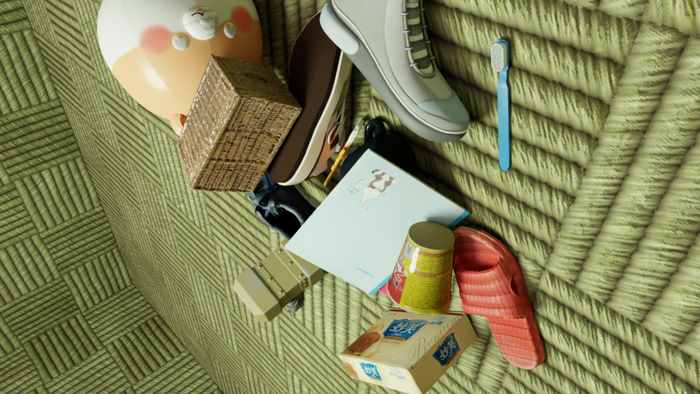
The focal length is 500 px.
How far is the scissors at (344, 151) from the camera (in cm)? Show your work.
Edges: (362, 118), (324, 186)
Actual span across the line of sight ≈ 12.5 cm
Span in pixels = √((362 − 324)² + (186 − 118)²) = 78 px
Distance from the camera = focal length × actual span ÷ span in pixels = 500 × 12.5 ÷ 78 = 80.1 cm
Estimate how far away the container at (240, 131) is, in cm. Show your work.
Edges: (263, 65), (213, 191)
Actual span across the line of sight ≈ 21.2 cm
Span in pixels = √((263 − 213)² + (191 − 65)²) = 136 px
Distance from the camera = focal length × actual span ÷ span in pixels = 500 × 21.2 ÷ 136 = 77.9 cm
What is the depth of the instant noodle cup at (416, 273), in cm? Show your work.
Edges: (420, 221), (420, 313)
Actual span across the line of sight ≈ 13.6 cm
Span in pixels = 313 − 221 = 92 px
Distance from the camera = focal length × actual span ÷ span in pixels = 500 × 13.6 ÷ 92 = 73.9 cm
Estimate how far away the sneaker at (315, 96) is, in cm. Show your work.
Edges: (320, 13), (285, 185)
Actual span across the line of sight ≈ 28.1 cm
Span in pixels = √((320 − 285)² + (185 − 13)²) = 176 px
Distance from the camera = focal length × actual span ÷ span in pixels = 500 × 28.1 ÷ 176 = 79.8 cm
